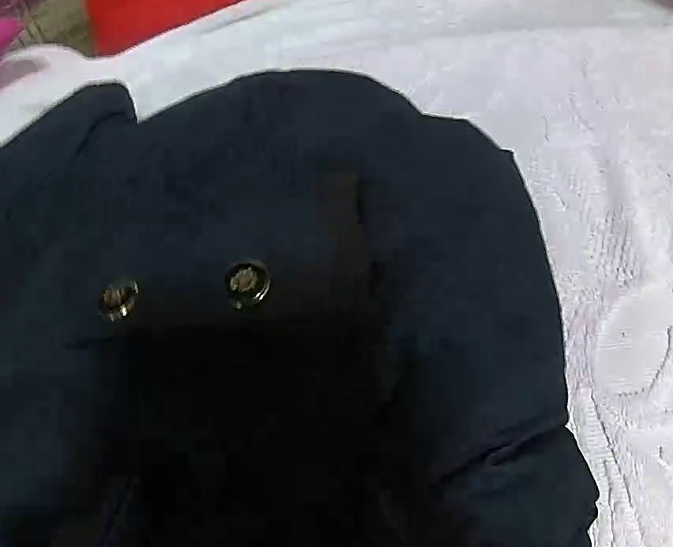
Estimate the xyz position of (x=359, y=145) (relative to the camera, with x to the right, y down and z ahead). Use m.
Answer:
(0.010, -0.048, 0.179)

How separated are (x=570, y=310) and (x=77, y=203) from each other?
0.752 ft

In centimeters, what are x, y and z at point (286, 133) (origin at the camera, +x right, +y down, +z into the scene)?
(-1.9, -5.9, 19.8)

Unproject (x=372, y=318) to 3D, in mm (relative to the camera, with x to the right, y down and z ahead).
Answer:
(10, 12, 127)

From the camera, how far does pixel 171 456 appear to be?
0.111 m

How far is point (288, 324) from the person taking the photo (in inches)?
4.98

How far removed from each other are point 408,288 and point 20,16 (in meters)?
0.911

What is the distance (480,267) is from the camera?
0.435ft

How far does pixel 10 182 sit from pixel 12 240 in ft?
0.127

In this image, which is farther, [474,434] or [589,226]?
[589,226]

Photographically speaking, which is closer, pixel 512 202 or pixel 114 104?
pixel 512 202

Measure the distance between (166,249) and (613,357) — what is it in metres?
0.157

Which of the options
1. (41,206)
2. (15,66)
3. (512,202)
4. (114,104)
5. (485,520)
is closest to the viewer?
(485,520)

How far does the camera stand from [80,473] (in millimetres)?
109

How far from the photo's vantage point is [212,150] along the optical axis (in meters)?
0.205

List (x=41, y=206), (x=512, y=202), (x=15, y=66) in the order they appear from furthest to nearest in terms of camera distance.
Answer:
(x=15, y=66) > (x=41, y=206) > (x=512, y=202)

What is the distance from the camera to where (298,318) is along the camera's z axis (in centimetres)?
12.7

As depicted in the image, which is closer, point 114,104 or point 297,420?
point 297,420

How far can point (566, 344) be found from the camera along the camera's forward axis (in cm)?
15.4

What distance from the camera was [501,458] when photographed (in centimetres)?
10.5

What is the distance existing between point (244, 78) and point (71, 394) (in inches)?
6.79

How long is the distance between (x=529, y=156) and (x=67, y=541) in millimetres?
233

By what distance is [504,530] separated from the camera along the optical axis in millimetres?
96
